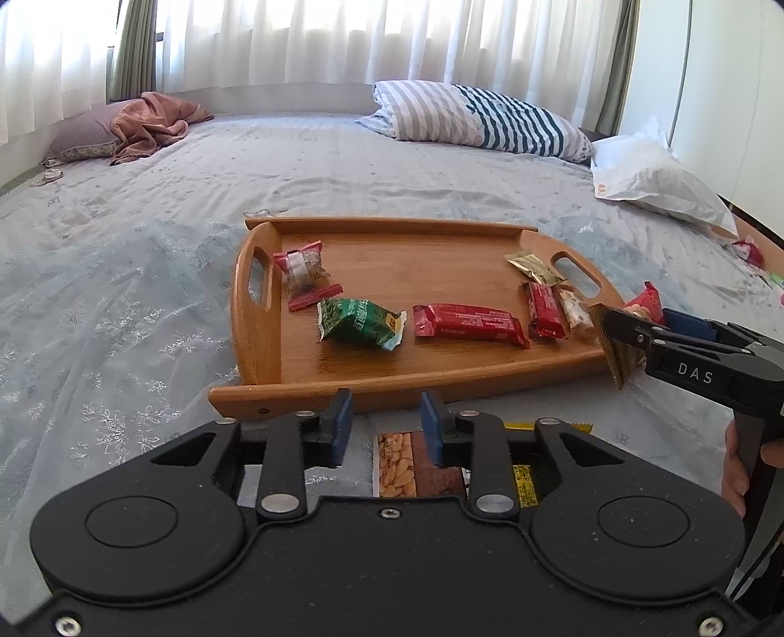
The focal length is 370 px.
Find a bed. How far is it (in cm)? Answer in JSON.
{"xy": [122, 303], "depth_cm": 26.0}
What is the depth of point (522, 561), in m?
0.044
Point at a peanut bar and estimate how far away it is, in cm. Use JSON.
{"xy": [416, 463], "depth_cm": 18.2}
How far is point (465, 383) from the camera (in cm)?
22.8
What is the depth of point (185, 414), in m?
0.193
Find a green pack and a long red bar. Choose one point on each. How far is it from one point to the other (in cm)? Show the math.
Green pack: pixel (360, 323), depth ≈ 24.5 cm
Long red bar: pixel (467, 323), depth ≈ 27.9 cm
Gap in the image plane ≈ 8.0 cm
Depth gap = 27.9 − 24.5 = 3.4 cm
Distance = √(gap in the image plane² + depth gap²) = √(8.0² + 3.4²) = 8.7 cm
